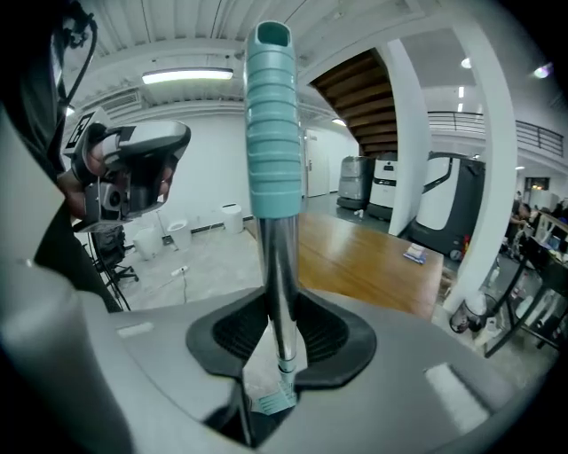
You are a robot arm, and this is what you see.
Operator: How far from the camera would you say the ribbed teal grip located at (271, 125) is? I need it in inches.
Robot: 2.4 in.
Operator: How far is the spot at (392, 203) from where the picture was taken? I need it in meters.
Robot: 1.714 m.
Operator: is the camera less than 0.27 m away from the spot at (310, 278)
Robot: No.
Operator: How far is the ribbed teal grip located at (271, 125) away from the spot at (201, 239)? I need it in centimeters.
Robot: 283.1 cm.
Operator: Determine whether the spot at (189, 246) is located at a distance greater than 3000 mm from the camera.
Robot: No.
